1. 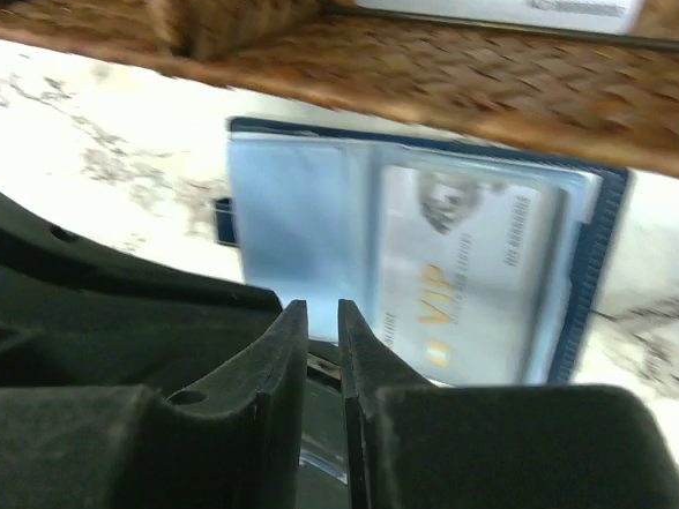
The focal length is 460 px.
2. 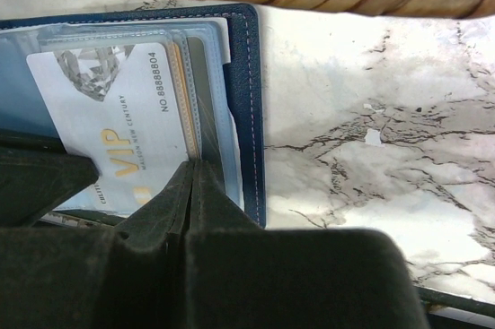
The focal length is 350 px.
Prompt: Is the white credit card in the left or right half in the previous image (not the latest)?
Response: right

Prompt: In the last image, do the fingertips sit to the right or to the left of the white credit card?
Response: right

